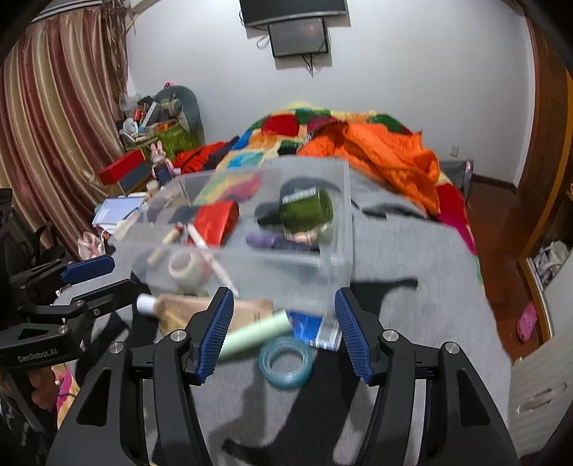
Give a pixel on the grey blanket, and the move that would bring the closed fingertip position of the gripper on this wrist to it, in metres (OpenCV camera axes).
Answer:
[412, 287], offset (0.117, 0.009, 0.044)

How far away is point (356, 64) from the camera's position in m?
1.146

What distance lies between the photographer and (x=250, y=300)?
0.179 meters

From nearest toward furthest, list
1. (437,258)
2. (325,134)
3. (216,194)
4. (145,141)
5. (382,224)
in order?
1. (437,258)
2. (382,224)
3. (216,194)
4. (325,134)
5. (145,141)

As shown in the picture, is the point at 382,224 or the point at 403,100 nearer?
the point at 382,224

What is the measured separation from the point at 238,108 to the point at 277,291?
184.3 cm

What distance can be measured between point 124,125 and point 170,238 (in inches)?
80.36

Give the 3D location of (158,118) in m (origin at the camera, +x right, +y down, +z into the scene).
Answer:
(-1.060, -1.026, 1.477)

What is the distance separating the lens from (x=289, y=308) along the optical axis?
18.4 centimetres

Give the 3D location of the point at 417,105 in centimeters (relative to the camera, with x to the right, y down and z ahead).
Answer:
(101.7, -99.8, 121.3)

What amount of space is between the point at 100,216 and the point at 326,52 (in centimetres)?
166.0

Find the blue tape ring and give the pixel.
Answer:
[287,362]

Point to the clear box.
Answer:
(337, 215)

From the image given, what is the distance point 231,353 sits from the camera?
16.2 cm

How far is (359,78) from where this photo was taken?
122.0 centimetres

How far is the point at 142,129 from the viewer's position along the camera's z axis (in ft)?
4.806

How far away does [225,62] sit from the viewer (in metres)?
1.307

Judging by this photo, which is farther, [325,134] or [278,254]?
[325,134]

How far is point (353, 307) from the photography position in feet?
0.311

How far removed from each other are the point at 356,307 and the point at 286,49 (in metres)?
1.691
